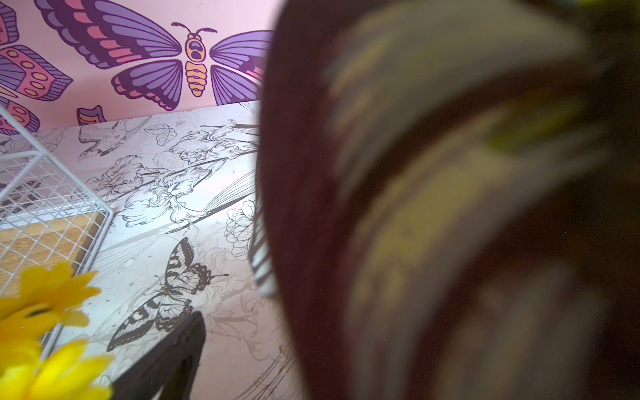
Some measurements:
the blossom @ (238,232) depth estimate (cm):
22
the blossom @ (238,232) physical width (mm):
28
